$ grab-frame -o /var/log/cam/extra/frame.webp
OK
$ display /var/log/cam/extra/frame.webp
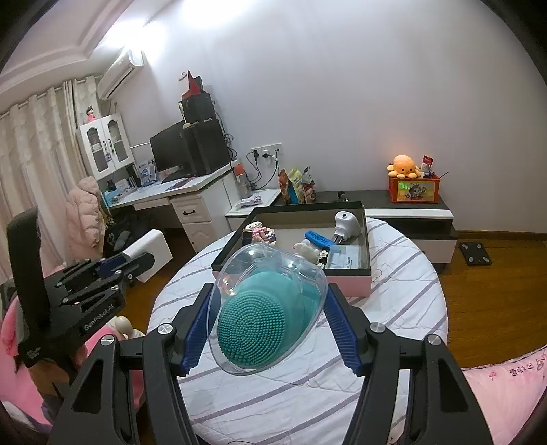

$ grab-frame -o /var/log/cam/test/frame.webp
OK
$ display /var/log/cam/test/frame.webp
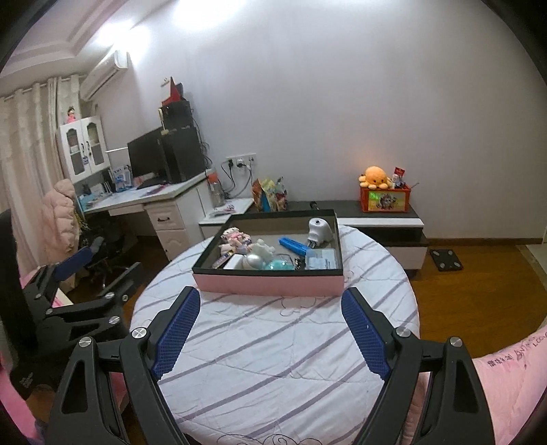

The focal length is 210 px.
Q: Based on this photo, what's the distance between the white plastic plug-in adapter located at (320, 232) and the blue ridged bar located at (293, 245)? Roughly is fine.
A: 3in
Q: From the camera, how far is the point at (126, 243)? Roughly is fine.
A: 85in
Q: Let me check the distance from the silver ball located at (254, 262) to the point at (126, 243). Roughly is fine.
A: 96in
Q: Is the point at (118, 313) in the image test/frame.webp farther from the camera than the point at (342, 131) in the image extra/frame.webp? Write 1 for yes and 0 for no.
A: 0
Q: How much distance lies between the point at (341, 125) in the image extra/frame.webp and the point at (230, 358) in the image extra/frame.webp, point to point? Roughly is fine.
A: 56in
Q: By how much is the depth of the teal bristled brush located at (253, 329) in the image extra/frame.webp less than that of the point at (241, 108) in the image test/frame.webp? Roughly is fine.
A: 48in
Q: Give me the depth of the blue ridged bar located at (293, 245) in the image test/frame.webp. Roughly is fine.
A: 19in
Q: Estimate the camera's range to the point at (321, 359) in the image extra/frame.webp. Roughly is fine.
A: 9in
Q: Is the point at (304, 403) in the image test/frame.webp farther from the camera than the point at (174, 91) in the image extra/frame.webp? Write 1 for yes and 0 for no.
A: 0
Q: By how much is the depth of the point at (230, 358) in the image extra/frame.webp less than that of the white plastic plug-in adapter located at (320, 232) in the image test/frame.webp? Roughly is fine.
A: 15in
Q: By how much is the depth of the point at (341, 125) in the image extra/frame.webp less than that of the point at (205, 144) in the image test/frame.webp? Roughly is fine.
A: 13in
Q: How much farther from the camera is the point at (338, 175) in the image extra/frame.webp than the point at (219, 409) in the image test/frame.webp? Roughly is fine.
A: 47in
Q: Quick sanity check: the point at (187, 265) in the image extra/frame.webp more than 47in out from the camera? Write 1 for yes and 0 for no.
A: 0
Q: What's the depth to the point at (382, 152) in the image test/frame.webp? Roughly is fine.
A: 48in
